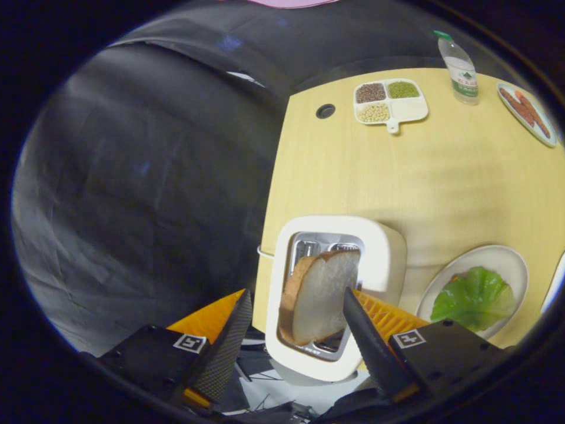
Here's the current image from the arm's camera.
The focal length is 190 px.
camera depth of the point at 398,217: 10.7 in
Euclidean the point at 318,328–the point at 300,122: 21.2 in
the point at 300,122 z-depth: 19.3 in
